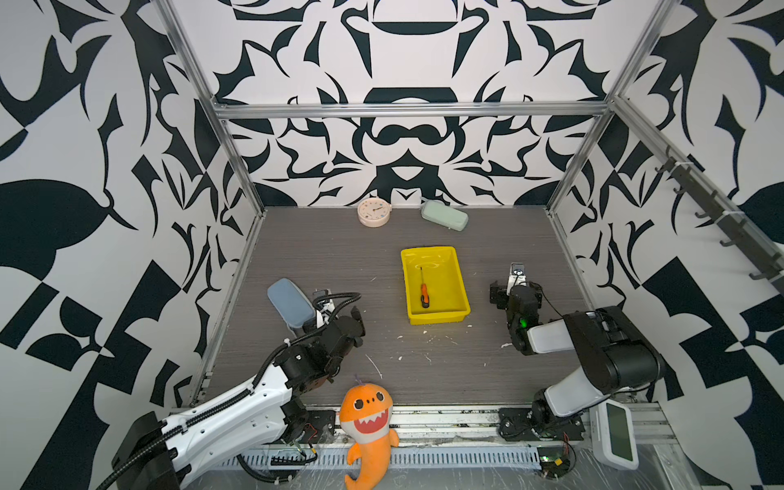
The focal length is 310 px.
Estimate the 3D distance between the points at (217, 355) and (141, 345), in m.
0.219
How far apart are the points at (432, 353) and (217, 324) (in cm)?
68.0
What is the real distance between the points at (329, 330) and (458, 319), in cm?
45.0
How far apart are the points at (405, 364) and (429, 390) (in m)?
0.091
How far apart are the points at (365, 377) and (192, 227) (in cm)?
64.3
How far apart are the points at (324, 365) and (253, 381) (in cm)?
12.8
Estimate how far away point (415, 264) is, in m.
1.064
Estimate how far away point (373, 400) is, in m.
0.710
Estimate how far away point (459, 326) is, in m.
0.919
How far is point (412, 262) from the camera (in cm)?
106.5
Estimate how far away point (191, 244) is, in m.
0.879
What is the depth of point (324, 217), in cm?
123.0
